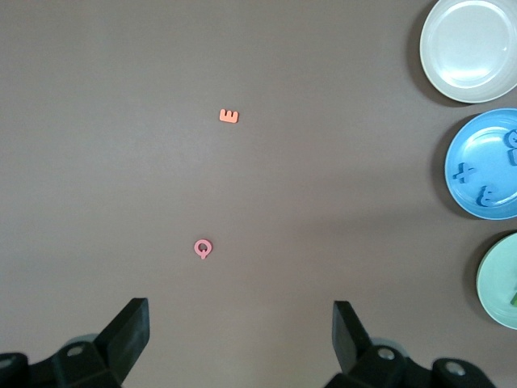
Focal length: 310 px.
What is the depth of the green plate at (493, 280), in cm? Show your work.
Physical size ≈ 15.2 cm
Edges: (496, 242), (496, 321)
Apparent size = 321 − 242 = 79 px
Depth = focal length × physical size ÷ apparent size = 310 × 15.2 ÷ 79 = 59.6 cm
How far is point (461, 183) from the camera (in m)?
0.573
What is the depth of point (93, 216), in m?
0.605
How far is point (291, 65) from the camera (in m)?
0.560
